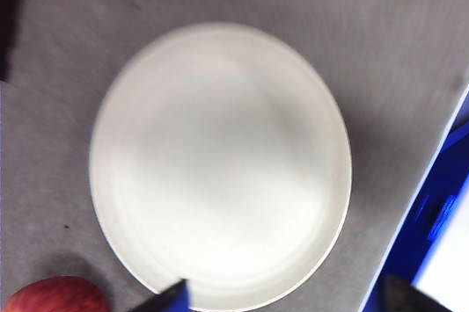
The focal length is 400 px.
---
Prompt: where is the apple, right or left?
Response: left

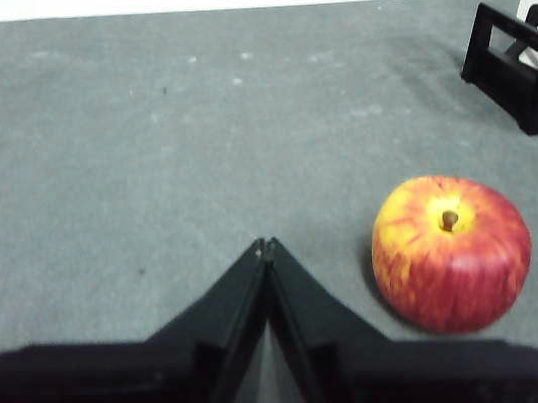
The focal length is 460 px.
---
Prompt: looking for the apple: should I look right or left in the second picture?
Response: right

